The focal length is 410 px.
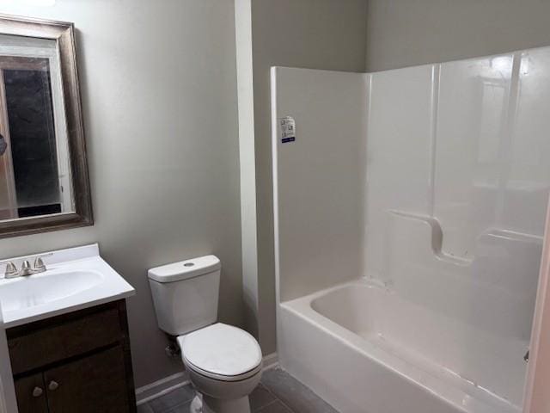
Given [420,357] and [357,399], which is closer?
[357,399]

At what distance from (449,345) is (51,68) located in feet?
7.96

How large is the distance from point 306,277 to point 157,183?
1062 millimetres

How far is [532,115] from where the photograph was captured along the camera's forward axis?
6.13 ft

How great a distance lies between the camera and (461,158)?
2.17m

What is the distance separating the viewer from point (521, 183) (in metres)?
1.94

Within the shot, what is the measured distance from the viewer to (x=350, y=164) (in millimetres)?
2629

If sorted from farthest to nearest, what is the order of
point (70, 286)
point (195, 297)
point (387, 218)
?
point (387, 218) → point (195, 297) → point (70, 286)

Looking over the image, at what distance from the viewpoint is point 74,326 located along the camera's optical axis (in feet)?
5.01

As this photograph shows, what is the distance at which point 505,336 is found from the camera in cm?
203

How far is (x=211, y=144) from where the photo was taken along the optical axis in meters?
2.30

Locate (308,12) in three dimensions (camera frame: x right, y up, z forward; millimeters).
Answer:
(194, 1109, 2344)

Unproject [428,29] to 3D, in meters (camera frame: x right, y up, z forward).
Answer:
(0.87, 1.01, 2.33)

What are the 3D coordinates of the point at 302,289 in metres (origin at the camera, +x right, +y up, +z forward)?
(0.17, -0.52, 2.54)

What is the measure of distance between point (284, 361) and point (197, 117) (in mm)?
1555

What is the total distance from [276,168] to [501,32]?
1319 mm

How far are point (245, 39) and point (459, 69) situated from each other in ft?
3.73

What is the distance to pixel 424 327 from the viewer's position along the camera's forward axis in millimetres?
2396

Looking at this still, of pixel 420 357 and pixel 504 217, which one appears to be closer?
pixel 504 217

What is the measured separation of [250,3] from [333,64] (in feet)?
2.09

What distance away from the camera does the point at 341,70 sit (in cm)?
255

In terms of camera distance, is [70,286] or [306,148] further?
[306,148]

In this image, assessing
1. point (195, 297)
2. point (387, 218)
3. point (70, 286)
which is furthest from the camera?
point (387, 218)
